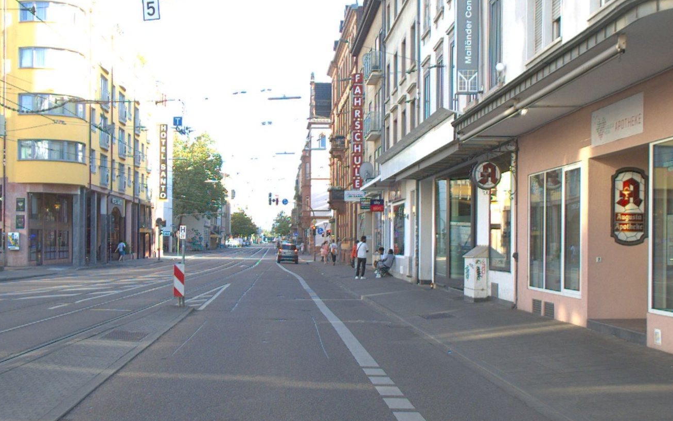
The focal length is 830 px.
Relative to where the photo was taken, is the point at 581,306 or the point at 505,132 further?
the point at 505,132

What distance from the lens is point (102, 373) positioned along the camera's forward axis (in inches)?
371

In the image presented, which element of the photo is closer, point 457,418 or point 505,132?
point 457,418

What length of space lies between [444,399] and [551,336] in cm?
530

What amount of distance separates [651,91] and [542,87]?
4.99 ft

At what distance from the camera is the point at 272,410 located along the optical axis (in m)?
7.57

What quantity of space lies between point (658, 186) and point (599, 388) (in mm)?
3948

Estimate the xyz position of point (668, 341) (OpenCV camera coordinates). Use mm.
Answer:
(4389, 1660, 11214)

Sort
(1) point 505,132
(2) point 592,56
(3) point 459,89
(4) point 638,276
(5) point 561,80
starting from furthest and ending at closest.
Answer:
(3) point 459,89 → (1) point 505,132 → (4) point 638,276 → (5) point 561,80 → (2) point 592,56

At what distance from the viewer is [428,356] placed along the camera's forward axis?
11.6 metres

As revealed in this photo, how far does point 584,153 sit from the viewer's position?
14.3 m

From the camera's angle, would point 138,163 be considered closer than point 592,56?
No

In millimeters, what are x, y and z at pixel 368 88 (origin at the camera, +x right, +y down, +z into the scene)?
(1818, -6650, 48219)

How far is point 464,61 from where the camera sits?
2128cm

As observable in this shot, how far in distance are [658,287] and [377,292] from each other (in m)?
15.1

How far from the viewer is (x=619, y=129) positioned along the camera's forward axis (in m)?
12.9

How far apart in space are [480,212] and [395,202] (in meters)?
15.1

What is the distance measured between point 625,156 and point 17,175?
44412 mm

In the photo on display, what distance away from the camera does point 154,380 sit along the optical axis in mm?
9093

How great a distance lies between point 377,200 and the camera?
133 ft

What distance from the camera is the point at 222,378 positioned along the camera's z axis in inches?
371

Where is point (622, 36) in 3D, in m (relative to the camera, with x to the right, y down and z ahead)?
(3.11, -1.80, 9.31)

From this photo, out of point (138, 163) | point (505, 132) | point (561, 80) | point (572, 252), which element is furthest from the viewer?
point (138, 163)
